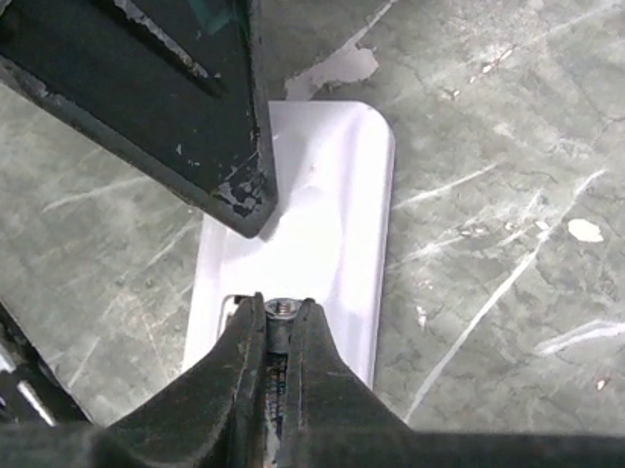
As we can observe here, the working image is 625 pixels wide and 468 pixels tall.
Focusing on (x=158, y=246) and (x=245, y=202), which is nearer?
(x=245, y=202)

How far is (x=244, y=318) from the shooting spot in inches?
5.15

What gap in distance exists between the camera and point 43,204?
212 millimetres

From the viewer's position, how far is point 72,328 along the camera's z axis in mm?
200

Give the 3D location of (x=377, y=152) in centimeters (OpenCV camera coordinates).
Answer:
(1.7, -2.1, 16.9)

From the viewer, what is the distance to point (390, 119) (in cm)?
18.7

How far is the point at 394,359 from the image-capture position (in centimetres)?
17.3

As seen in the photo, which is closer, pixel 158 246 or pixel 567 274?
pixel 567 274

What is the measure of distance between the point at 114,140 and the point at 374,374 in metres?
0.089

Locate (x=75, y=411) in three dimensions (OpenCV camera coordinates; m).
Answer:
(-0.070, 0.052, 0.194)

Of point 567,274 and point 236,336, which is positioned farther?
point 567,274

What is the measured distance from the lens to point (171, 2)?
0.132m

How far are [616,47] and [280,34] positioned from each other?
0.312 ft

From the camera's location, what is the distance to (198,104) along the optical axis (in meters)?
0.143

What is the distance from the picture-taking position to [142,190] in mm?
203

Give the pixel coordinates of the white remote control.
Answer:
(323, 216)

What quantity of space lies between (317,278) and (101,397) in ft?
0.257

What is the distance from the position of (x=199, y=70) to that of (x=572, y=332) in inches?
4.27
